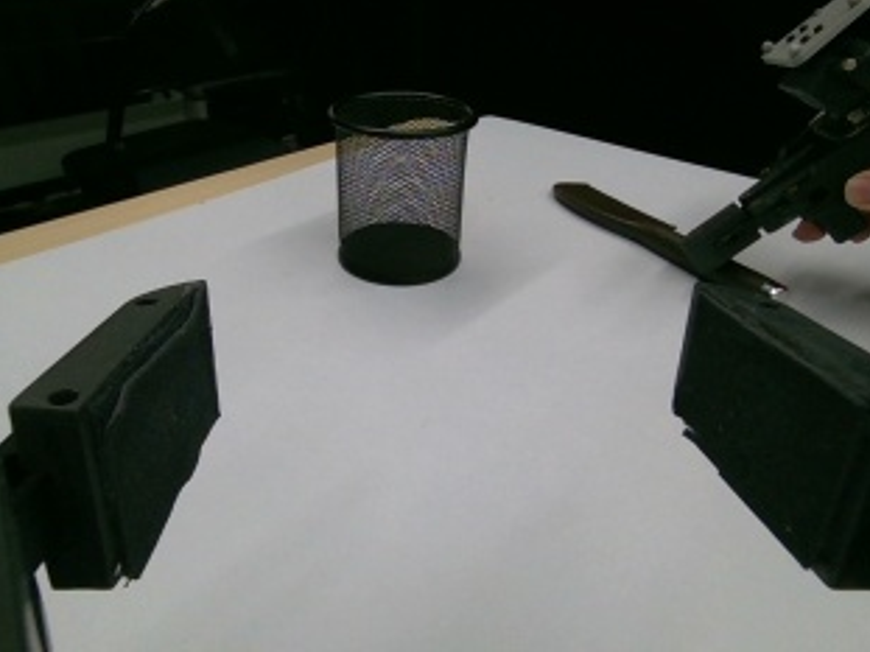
breadth of the cup @ (387, 230) (cm): 7
the cup @ (387, 230) depth from viewpoint (cm): 37
the cup @ (387, 230) real-world length (cm): 13
